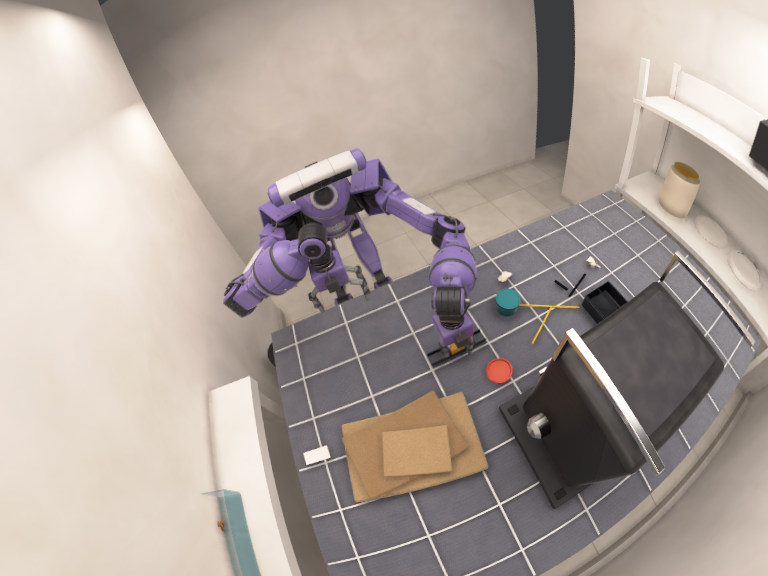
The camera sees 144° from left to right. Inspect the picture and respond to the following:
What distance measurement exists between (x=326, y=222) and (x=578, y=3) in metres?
2.179

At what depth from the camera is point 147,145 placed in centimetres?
93.2

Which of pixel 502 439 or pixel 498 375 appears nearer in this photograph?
pixel 502 439

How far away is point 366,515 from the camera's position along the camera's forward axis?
26.23 inches

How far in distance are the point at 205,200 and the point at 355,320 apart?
1747 millimetres

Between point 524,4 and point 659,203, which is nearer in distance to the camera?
point 659,203

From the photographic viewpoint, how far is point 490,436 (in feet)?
2.429

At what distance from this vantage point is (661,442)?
31.8 centimetres

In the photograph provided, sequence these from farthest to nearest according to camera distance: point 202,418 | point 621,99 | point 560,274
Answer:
point 621,99 > point 560,274 > point 202,418

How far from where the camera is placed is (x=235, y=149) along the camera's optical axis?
1.838m

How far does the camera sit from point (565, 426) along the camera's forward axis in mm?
510

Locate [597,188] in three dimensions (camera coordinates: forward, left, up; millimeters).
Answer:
(1883, -1658, 773)

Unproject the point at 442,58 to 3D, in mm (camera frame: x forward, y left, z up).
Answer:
(1823, -441, 1730)

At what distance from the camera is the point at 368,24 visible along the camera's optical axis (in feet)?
4.949

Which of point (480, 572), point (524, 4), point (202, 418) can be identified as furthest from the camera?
point (524, 4)

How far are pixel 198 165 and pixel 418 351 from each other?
199.2cm

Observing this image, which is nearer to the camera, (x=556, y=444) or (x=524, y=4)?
(x=556, y=444)

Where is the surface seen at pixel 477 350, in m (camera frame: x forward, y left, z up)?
(0.916, -0.294, -0.196)

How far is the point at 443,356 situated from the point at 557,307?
17.05 inches

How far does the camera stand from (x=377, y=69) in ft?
5.814

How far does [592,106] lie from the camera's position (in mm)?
1530

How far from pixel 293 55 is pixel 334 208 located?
1.362 metres

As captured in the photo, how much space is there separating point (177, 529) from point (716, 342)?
178.4 centimetres
